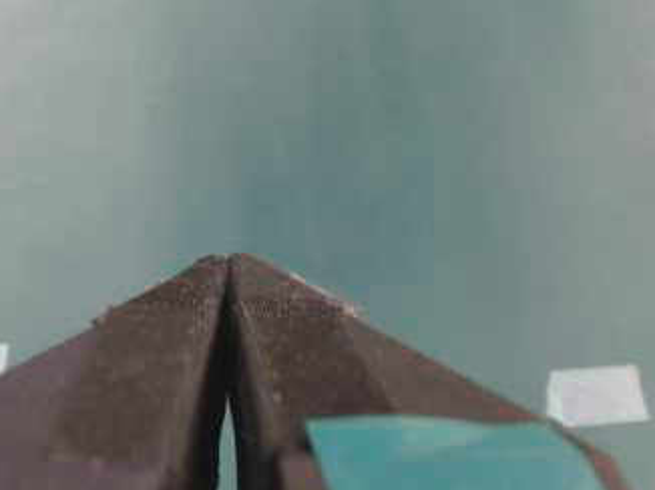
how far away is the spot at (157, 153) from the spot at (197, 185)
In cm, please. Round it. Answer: 2
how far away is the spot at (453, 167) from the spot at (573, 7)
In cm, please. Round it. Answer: 10
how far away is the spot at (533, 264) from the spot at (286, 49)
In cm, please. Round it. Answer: 11
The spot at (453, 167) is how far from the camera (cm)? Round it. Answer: 40
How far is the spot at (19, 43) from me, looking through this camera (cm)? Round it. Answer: 41
